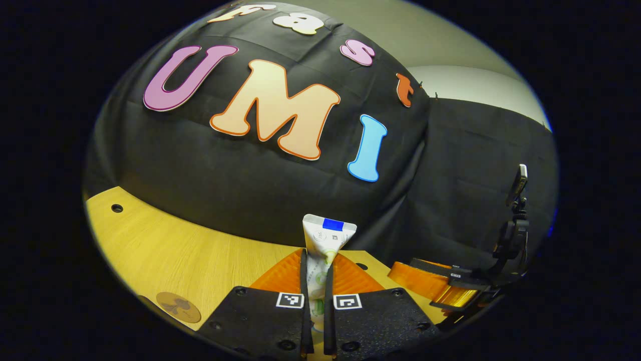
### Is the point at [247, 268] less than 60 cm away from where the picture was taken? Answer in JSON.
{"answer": true}

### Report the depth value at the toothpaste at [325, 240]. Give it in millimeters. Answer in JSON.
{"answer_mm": 113}

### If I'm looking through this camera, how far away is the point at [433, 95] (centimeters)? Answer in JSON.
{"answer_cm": 76.5}

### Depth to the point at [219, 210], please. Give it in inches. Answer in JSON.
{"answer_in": 15.9}

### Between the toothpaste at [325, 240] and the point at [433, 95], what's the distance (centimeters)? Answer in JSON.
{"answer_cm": 130.3}

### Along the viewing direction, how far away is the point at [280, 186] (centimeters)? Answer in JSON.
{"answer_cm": 47.6}

